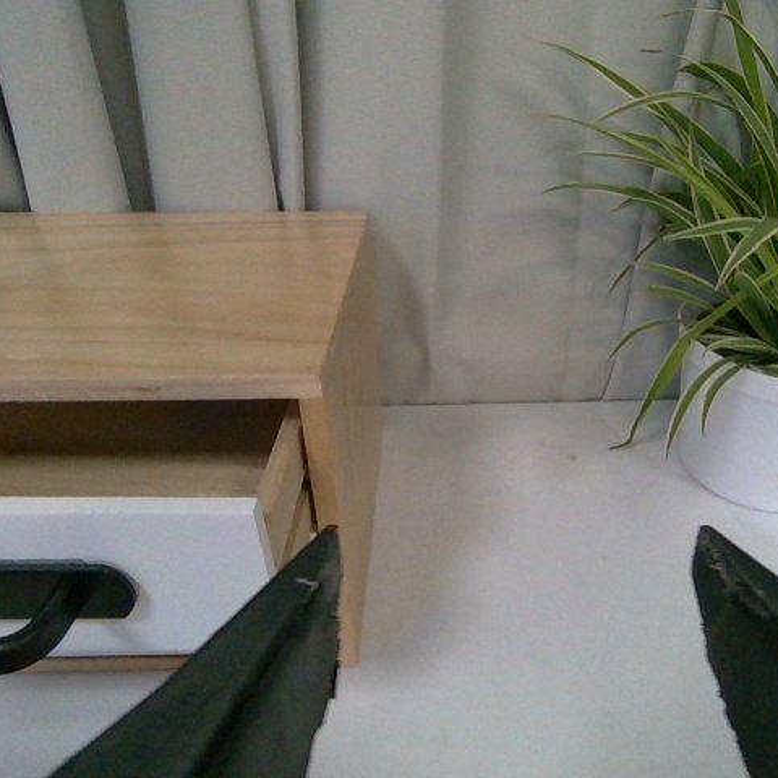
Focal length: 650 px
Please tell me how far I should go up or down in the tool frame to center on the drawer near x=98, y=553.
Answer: 102 millimetres down
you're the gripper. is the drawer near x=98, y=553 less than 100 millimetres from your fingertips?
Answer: No
